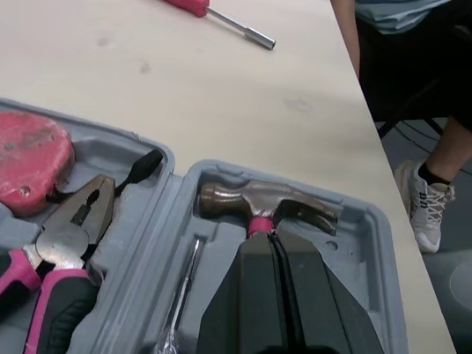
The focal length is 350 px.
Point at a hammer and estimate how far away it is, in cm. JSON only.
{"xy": [260, 202], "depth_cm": 18.8}
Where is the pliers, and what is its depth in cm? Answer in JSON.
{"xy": [3, 281], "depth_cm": 13.4}
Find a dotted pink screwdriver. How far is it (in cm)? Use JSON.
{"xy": [250, 33], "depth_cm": 35.9}
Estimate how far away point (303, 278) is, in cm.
7.1
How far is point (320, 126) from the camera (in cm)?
28.3
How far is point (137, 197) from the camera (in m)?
0.179
